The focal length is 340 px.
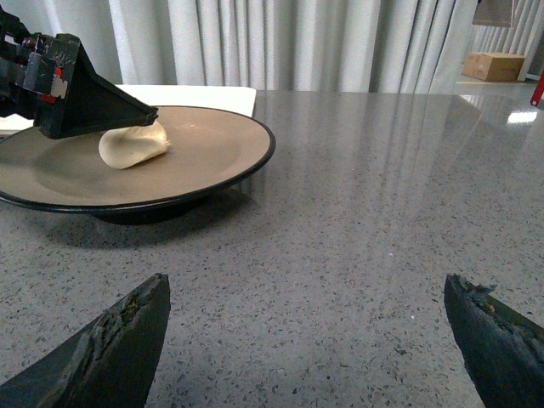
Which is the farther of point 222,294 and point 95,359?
point 222,294

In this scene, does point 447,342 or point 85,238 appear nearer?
point 447,342

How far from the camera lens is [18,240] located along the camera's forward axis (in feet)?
0.786

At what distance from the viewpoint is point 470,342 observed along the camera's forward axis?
0.289ft

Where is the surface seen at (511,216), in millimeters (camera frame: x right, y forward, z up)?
(200, 281, -7)

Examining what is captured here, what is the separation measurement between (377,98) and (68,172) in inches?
21.64

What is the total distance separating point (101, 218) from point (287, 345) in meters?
0.179

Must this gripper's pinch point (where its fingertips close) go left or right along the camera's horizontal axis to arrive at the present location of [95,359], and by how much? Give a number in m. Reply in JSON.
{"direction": "left", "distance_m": 0.042}

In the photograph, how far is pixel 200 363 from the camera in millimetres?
159

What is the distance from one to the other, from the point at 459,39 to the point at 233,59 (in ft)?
1.447

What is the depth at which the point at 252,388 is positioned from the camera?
14.9 centimetres

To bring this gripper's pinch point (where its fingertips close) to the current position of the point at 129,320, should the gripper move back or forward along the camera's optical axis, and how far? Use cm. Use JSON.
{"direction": "back", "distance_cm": 2.4}

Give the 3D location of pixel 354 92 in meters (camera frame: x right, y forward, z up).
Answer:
(0.167, 0.682, 0.235)

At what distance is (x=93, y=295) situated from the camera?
19.5cm

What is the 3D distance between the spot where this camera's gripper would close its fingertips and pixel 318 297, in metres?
0.102

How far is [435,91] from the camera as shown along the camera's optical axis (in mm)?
694

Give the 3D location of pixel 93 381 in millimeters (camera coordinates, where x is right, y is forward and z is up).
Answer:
(-35, 65, -34)

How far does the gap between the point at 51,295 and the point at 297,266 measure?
0.148 m

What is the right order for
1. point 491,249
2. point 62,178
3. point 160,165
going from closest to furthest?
point 491,249 → point 62,178 → point 160,165

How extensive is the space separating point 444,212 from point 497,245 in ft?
0.166

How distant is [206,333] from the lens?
17.4cm

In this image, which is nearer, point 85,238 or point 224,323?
point 224,323

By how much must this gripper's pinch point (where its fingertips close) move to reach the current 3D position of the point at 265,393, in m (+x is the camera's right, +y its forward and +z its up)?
(-0.011, 0.047, -0.059)

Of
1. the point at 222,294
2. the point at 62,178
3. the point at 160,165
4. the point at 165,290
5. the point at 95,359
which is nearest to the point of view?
the point at 95,359

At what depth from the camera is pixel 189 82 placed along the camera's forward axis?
0.687m

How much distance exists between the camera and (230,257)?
228mm

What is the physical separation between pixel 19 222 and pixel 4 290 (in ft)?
0.269
